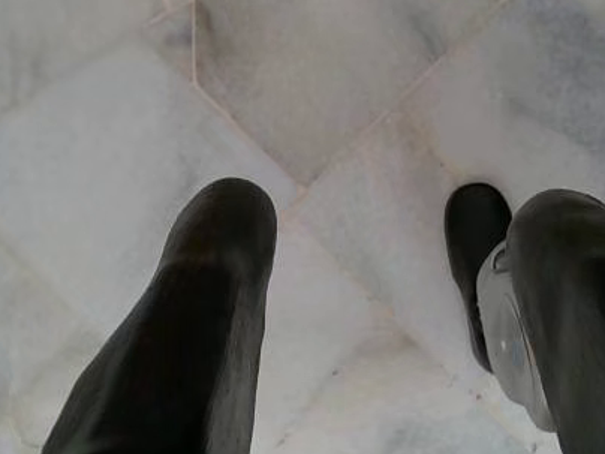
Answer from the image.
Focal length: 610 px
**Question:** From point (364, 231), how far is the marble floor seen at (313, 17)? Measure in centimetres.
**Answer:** Going straight from point (364, 231) to the marble floor seen at (313, 17) covers 23.6 cm.

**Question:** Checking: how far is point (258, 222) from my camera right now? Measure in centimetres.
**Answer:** Point (258, 222) is at a depth of 9.7 cm.

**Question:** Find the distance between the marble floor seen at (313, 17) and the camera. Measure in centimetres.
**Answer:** In this image, the depth of the marble floor seen at (313, 17) is roughly 64.7 cm.

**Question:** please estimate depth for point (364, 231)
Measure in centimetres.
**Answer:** The camera depth at point (364, 231) is 65.3 cm.

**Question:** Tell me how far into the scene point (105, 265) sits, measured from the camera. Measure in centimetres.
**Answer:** The estimated depth of point (105, 265) from the camera is 71.7 cm.

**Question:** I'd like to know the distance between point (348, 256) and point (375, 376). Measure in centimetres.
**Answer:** Measured in 3D, the distance from point (348, 256) to point (375, 376) is 13.2 cm.

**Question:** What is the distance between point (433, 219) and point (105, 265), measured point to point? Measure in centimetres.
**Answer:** As the crow flies, point (433, 219) to point (105, 265) is 37.3 cm.

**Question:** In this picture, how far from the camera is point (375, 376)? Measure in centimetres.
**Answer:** Looking through the camera, point (375, 376) is about 66.3 cm away.

